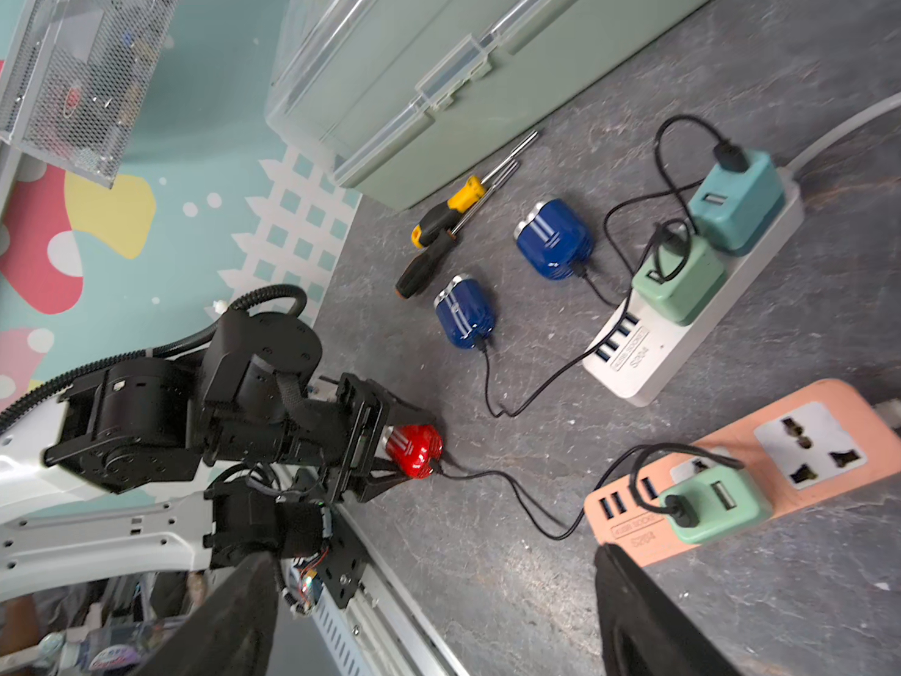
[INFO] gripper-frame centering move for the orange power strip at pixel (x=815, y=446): right 20.1 centimetres, down 4.8 centimetres
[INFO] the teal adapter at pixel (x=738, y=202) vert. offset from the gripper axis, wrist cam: up 5.7 centimetres
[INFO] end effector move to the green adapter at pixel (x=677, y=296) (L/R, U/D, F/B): right 14.5 centimetres, up 0.8 centimetres, forward 17.1 centimetres
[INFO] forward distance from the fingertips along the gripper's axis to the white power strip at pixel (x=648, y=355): 19.3 centimetres
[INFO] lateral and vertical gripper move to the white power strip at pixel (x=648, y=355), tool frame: right 15.0 centimetres, down 3.9 centimetres
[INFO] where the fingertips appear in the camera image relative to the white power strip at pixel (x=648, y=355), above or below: below
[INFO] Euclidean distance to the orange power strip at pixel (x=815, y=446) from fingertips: 23.5 centimetres
